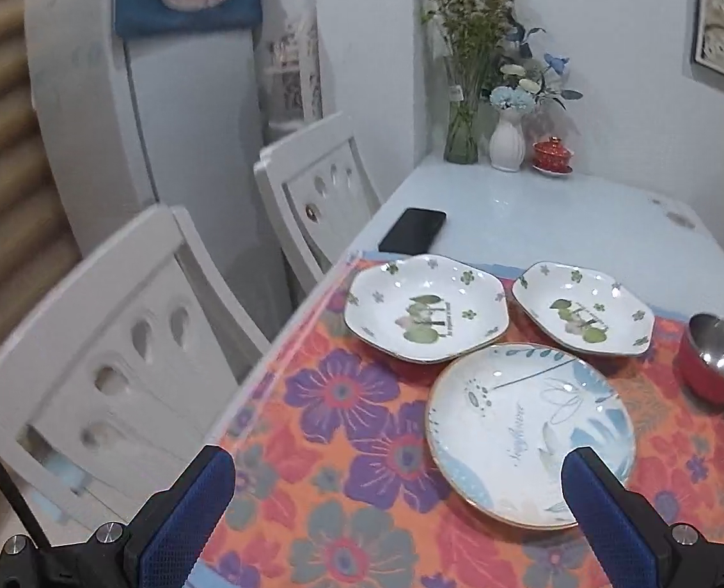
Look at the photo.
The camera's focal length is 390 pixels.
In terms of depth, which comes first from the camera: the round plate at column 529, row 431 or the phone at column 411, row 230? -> the round plate
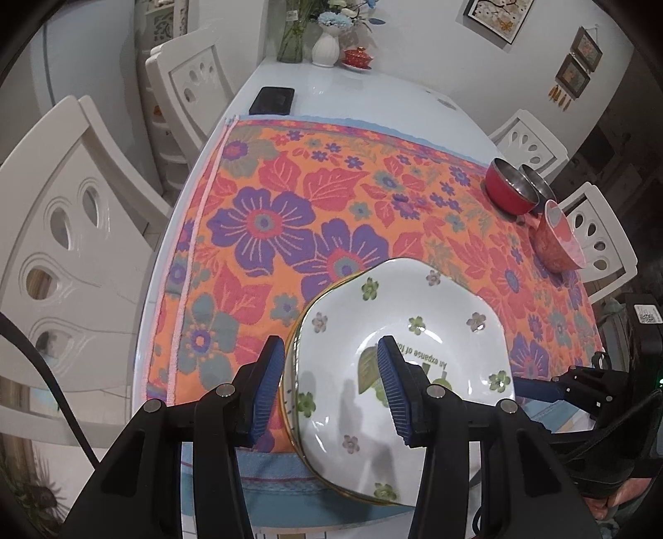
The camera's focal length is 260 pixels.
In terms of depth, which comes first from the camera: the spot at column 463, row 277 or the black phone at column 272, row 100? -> the spot at column 463, row 277
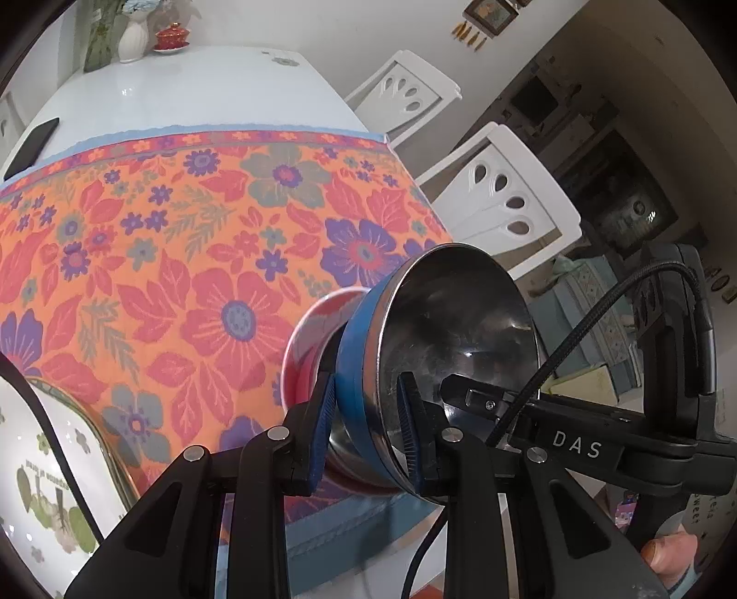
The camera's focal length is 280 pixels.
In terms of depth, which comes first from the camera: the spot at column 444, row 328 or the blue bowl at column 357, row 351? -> the blue bowl at column 357, row 351
